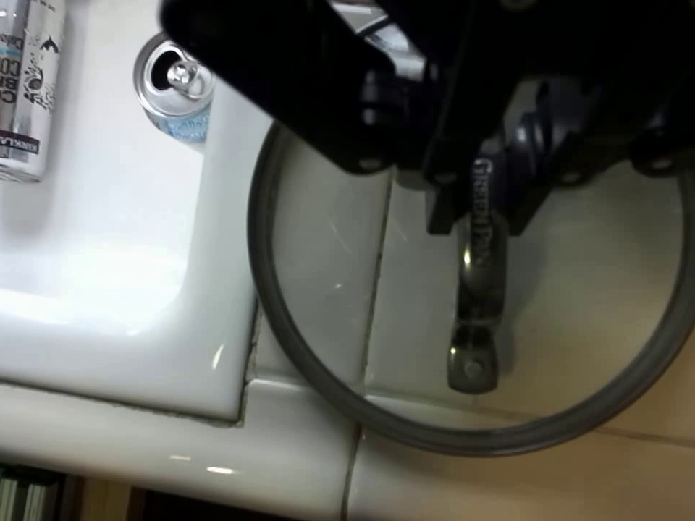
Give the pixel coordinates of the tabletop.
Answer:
(635,480)

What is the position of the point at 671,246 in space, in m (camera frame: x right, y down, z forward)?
(0.098, -0.004, 0.155)

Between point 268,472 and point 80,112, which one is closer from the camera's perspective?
point 268,472

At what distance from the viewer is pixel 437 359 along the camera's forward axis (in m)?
0.166

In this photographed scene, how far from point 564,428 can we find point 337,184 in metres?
0.100

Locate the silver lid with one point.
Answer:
(482, 283)

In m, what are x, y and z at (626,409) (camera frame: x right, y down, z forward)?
(0.085, 0.046, 0.157)

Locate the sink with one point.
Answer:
(216, 377)

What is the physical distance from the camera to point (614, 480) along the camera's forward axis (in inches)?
6.20

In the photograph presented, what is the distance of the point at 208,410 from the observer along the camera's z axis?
0.176 metres

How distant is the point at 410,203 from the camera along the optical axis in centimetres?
16.7

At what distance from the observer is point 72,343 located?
0.191 metres

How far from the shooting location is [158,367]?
18.1 centimetres

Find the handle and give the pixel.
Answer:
[473,365]

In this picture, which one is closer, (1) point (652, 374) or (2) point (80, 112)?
(1) point (652, 374)

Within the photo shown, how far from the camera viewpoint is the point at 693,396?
156 mm

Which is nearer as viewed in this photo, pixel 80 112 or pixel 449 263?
pixel 449 263

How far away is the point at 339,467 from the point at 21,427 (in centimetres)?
10.9

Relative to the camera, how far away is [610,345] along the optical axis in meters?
0.157

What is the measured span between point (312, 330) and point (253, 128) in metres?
0.069
